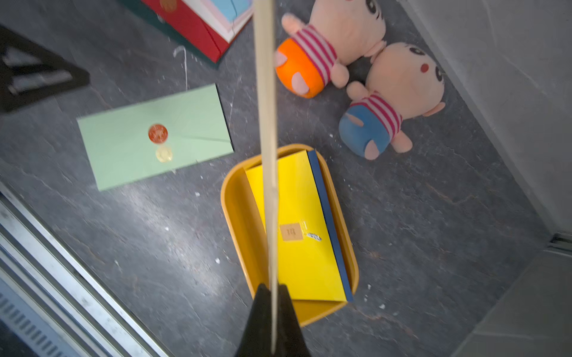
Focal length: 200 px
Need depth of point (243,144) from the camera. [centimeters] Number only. 34.7
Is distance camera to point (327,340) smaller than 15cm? Nope
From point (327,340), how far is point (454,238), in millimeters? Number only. 318
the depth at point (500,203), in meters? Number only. 0.423
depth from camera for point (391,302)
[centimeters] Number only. 38.8
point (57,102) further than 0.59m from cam Nope
